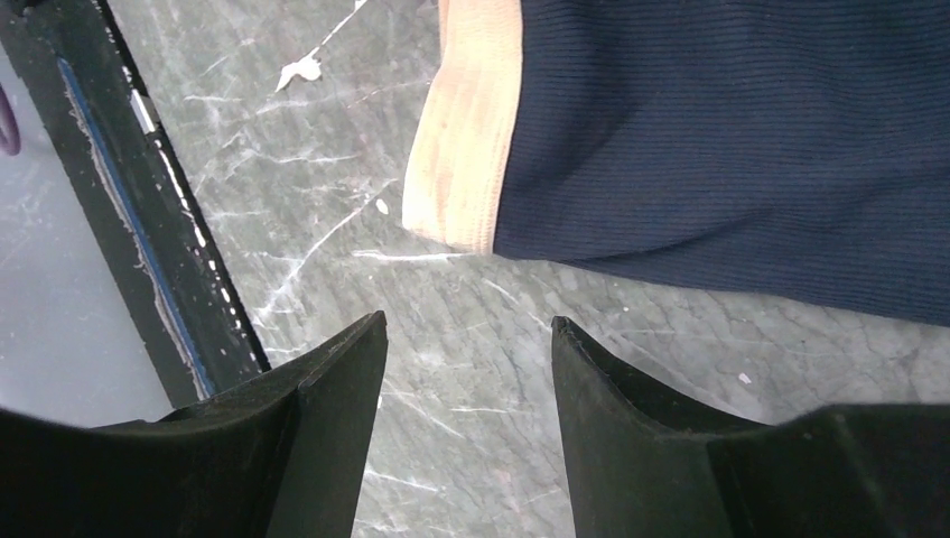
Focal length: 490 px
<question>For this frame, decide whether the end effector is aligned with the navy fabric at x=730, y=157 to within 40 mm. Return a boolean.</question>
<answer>false</answer>
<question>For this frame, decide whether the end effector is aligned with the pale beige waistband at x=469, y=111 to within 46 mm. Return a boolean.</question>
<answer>true</answer>
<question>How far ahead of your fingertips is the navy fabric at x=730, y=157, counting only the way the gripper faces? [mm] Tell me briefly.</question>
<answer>Approximately 46 mm.</answer>
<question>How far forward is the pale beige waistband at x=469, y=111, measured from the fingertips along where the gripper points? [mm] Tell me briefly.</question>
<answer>Around 72 mm to go.</answer>
